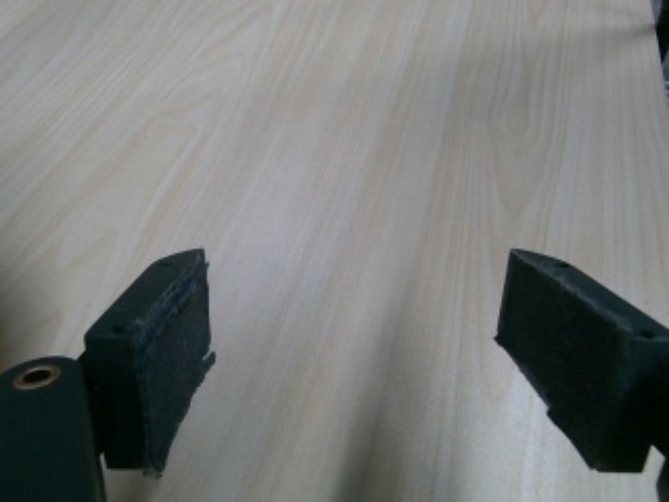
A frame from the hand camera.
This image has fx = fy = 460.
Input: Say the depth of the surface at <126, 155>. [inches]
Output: 9.0 inches
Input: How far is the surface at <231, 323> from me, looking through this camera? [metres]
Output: 0.174 metres
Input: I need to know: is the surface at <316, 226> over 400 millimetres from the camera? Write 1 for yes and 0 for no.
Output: 0
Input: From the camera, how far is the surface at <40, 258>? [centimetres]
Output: 19.3 centimetres
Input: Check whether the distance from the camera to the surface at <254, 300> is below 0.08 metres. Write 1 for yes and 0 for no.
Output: 0
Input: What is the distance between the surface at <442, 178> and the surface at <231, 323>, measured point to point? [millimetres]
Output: 115 millimetres
